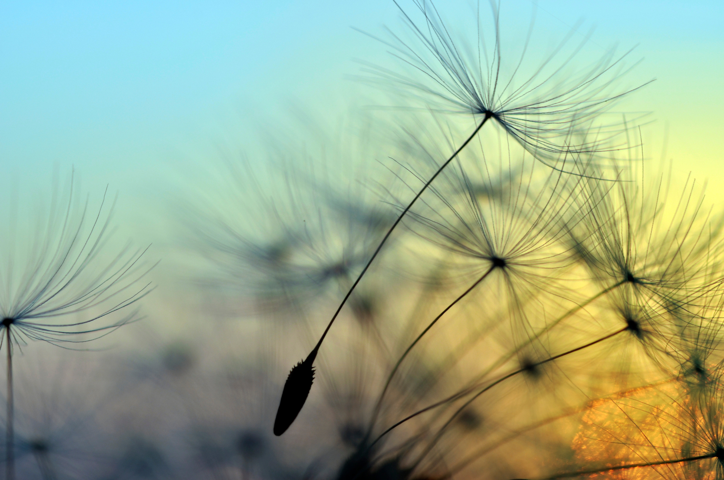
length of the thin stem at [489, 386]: 0.5 in
